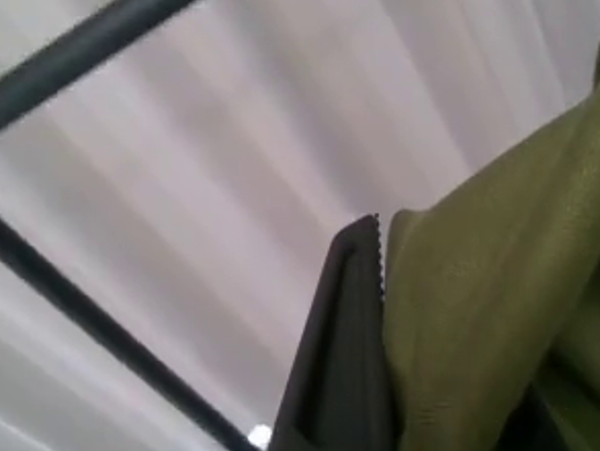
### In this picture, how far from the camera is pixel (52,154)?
108.7 centimeters.

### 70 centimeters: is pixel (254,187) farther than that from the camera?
Yep.

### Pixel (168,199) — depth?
117.2 centimeters.

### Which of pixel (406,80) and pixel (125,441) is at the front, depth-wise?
Pixel (406,80).

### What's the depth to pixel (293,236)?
126.1 centimeters.

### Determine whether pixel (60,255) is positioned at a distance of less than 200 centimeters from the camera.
Yep.

